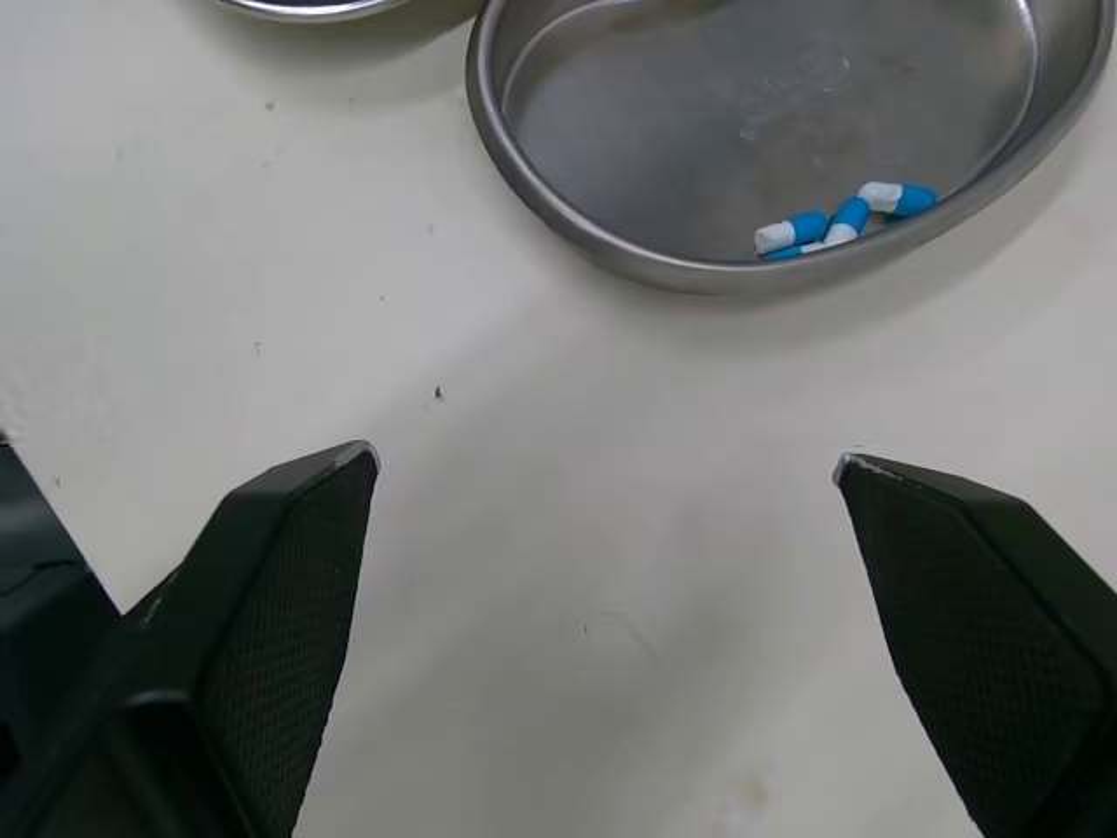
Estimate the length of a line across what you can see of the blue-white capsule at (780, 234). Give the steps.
True size ≈ 1.9 cm
Endpoints: (754, 241), (825, 223)
Size in the image = √((825 − 754)² + (241 − 223)²) = 73 px
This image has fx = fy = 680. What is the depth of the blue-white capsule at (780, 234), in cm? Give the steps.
Depth = focal length × true size ÷ size in the image = 680 × 1.9 ÷ 73 = 17.7 cm
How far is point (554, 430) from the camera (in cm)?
16.7
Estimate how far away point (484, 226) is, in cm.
18.1
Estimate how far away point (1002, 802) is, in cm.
6.6
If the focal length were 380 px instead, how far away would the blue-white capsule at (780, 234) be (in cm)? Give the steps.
Depth = focal length × true size ÷ size in the image = 380 × 1.9 ÷ 73 = 9.9 cm
